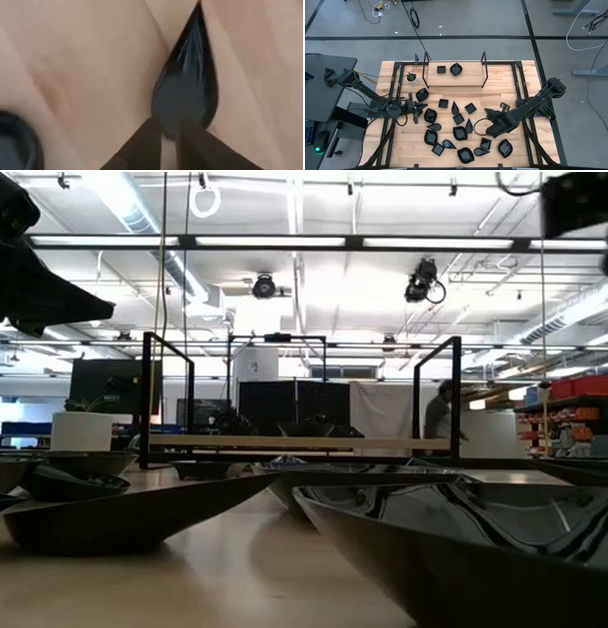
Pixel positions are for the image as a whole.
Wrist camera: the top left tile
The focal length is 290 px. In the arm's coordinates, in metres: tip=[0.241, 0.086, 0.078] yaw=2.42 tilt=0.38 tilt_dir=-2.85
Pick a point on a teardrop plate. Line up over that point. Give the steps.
Teardrop plate: at (185, 78)
Going straight down, the gripper lands at: (130, 101)
Error right in the image ≈ 0.035 m
Error up in the image ≈ 0.016 m
Image right, in the arm's axes = (cos(yaw), sin(yaw)) = (cos(2.42), sin(2.42)) = (-0.751, 0.661)
Image up, in the arm's axes = (-sin(yaw), cos(yaw)) = (-0.661, -0.751)
Move = error right × image right + error up × image up = 0.035 × (-0.751, 0.661) + 0.016 × (-0.661, -0.751) = (-0.037, 0.011) m
Target = tip + move = (0.241, 0.086) + (-0.037, 0.011) = (0.204, 0.097) m
Length of the move = √((-0.037)² + 0.011²) = 0.039 m
Lined up to begin with (within 0.02 m)? 0.039 ≥ 0.02, so no
